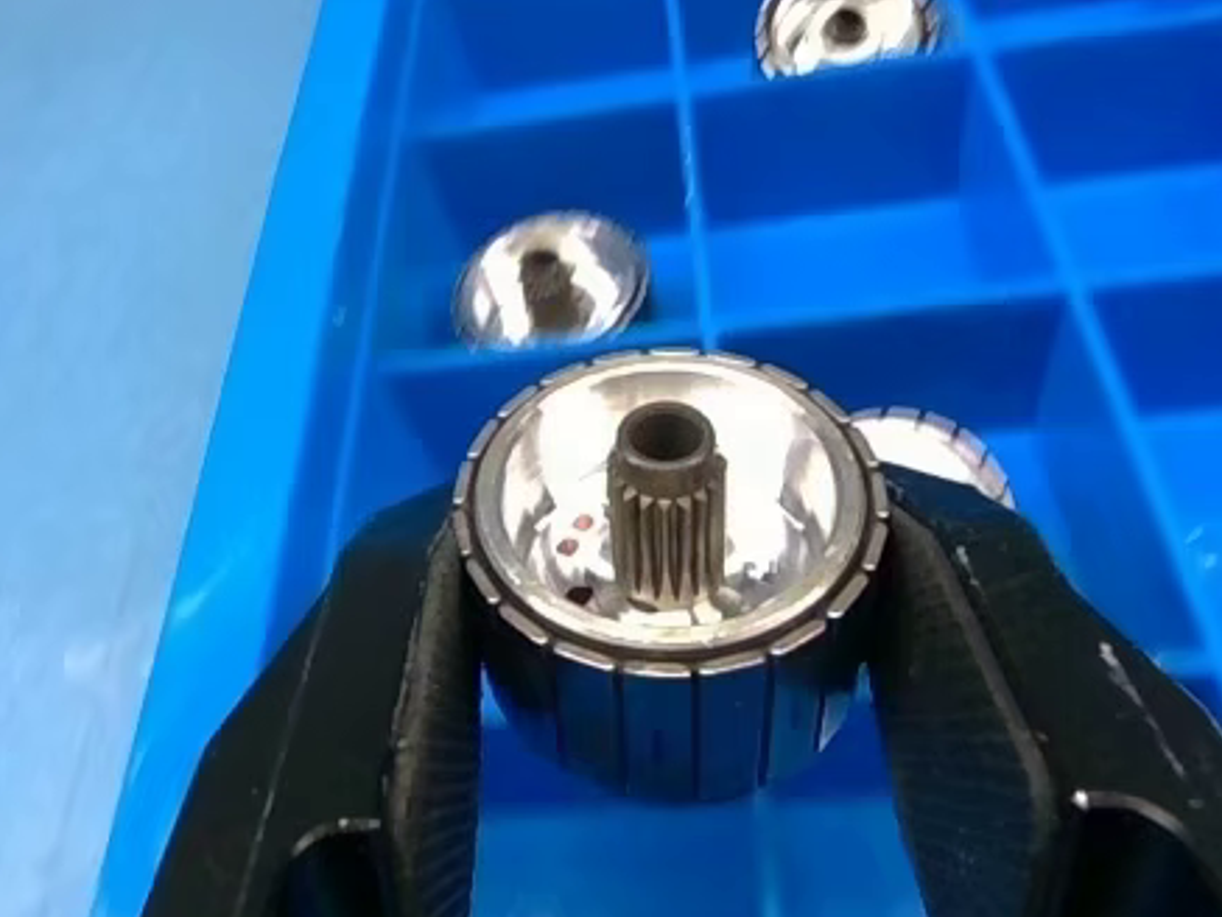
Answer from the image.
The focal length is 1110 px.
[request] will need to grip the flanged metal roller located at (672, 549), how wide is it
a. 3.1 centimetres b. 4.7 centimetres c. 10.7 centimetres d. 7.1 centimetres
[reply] a. 3.1 centimetres
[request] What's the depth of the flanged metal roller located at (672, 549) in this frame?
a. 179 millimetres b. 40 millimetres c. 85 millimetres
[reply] c. 85 millimetres
